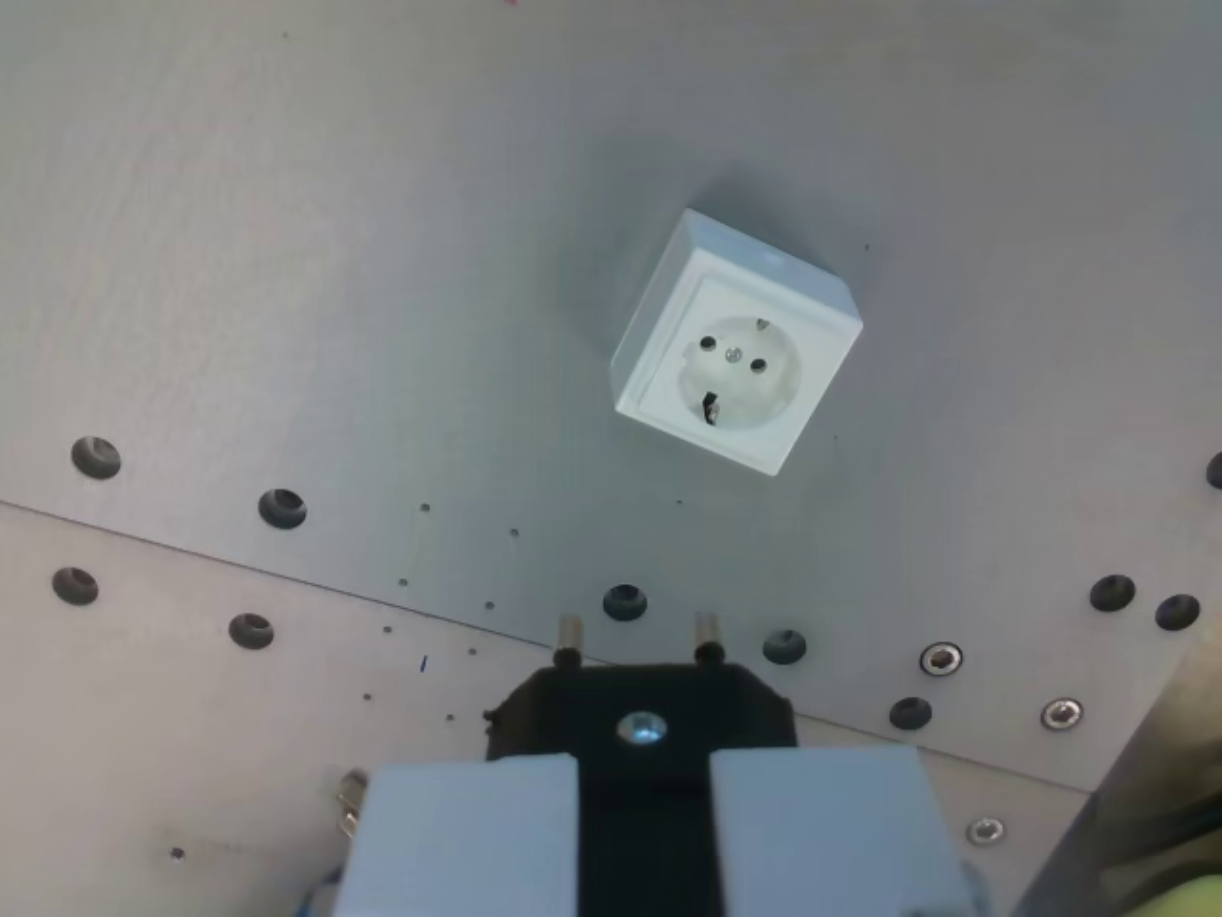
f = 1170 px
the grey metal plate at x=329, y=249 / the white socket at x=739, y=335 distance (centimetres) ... 14.7
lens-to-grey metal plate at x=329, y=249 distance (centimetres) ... 41.0
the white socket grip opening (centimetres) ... 6.9
